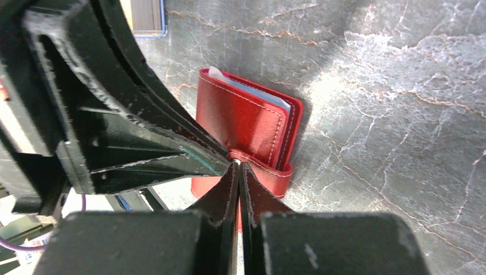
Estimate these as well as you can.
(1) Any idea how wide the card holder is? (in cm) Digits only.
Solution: 4.9
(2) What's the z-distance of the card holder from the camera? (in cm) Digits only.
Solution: 14.6
